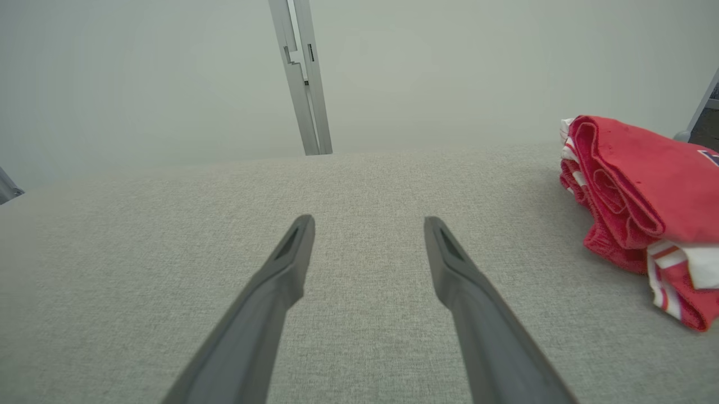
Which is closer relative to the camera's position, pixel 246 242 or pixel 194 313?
pixel 194 313

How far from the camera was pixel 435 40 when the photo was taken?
604 millimetres

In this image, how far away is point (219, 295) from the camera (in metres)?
0.222

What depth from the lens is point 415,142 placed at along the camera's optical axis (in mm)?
729

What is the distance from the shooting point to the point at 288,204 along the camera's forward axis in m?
0.315

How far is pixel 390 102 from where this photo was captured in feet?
2.225

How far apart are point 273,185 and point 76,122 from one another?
780mm

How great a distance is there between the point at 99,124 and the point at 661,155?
109.4cm

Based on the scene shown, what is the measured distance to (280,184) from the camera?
360 mm

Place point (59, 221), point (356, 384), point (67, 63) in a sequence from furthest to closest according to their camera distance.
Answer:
point (67, 63) → point (59, 221) → point (356, 384)

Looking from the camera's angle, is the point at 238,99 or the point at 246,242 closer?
the point at 246,242

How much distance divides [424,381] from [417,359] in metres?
0.013

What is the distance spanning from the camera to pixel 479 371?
0.060 meters

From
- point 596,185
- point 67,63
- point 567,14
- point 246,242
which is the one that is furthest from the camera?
point 67,63

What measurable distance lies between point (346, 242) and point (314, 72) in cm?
52.6

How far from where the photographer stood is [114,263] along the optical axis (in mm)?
266

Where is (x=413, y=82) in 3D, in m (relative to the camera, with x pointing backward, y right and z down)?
(-0.652, 0.132, -0.279)

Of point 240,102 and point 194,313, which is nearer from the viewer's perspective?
point 194,313

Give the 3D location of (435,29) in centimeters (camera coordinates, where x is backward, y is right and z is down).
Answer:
(-59.3, 16.8, -37.0)

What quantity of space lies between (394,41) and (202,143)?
56.1cm

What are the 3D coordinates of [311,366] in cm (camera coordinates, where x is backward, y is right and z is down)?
(-17.2, -2.9, 10.5)

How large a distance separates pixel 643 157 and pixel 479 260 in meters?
0.151

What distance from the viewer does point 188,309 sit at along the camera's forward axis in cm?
21.4
